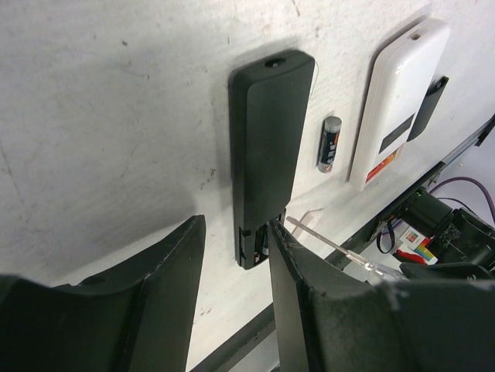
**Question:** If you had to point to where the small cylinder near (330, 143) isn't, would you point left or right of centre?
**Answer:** left

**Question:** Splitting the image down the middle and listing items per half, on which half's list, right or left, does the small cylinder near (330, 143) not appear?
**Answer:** left

